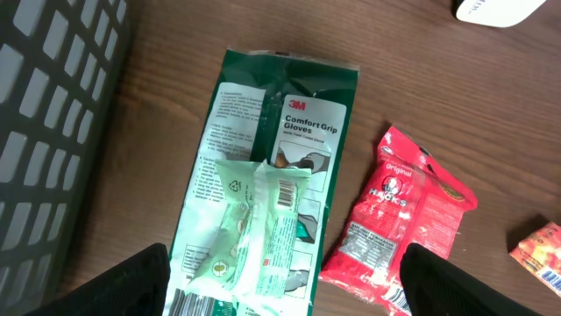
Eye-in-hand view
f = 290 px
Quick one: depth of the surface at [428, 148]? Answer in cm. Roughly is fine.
31 cm.
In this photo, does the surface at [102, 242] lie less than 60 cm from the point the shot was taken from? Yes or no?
yes
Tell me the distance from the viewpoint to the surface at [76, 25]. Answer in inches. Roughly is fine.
7 in, roughly.
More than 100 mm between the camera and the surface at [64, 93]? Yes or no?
yes
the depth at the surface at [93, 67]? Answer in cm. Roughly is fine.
Depth: 22 cm.
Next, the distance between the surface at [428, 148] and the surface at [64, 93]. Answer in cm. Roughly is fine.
Roughly 33 cm.
